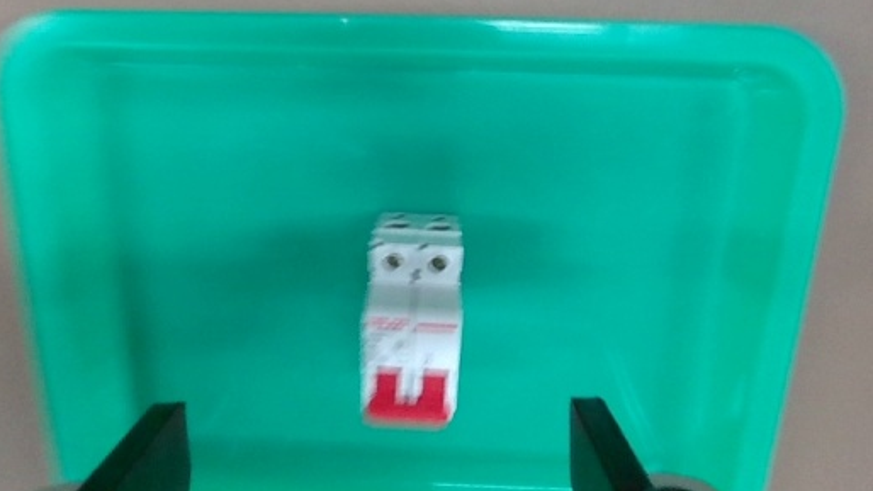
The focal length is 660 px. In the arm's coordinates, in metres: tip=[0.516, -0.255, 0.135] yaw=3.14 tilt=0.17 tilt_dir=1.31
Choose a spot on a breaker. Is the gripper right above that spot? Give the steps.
Breaker: pixel (413, 342)
Where the gripper would land: (402, 252)
Offset right in the image ~ 0.004 m
Offset up in the image ~ -0.027 m
Image right, in the arm's axes = (cos(yaw), sin(yaw)) = (cos(3.14), sin(3.14)) = (-1.000, 0.002)
Image up, in the arm's axes = (-sin(yaw), cos(yaw)) = (-0.002, -1.000)
Move = offset right * image right + offset up * image up = 0.004 * (-1.000, 0.002) + (-0.027) * (-0.002, -1.000) = (-0.004, 0.027) m
New position = tip + move = (0.516, -0.255) + (-0.004, 0.027) = (0.512, -0.228) m
Distance to move = sqrt((-0.004)**2 + 0.027**2) = 0.027 m
Lined up (within 0.02 m)? 0.027 >= 0.02, so no
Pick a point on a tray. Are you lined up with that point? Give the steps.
Tray: pixel (673, 204)
Where the gripper would land: (402, 252)
Offset right in the image ~ 0.119 m
Offset up in the image ~ 0.005 m
Image right, in the arm's axes = (cos(yaw), sin(yaw)) = (cos(3.14), sin(3.14)) = (-1.000, 0.002)
Image up, in the arm's axes = (-sin(yaw), cos(yaw)) = (-0.002, -1.000)
Move = offset right * image right + offset up * image up = 0.119 * (-1.000, 0.002) + 0.005 * (-0.002, -1.000) = (-0.119, -0.005) m
New position = tip + move = (0.516, -0.255) + (-0.119, -0.005) = (0.397, -0.260) m
Distance to move = sqrt((-0.119)**2 + (-0.005)**2) = 0.119 m
Lined up (within 0.02 m)? 0.119 >= 0.02, so no
